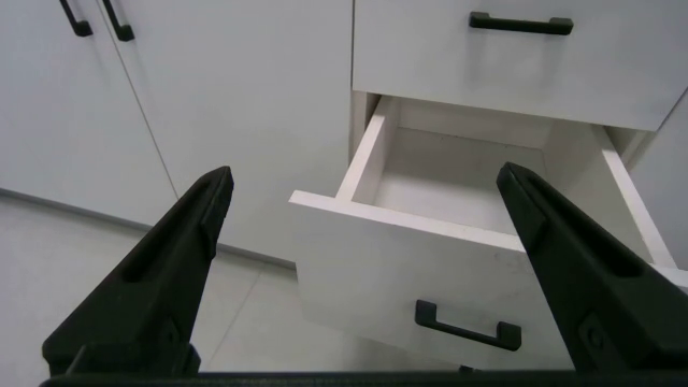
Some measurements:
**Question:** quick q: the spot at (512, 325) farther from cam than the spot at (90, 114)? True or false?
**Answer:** False.

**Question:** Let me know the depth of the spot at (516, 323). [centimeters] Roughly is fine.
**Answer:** 33 cm.

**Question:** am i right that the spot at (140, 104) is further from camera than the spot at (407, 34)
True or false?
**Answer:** True.

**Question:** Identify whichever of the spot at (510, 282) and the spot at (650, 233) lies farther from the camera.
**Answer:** The spot at (650, 233).

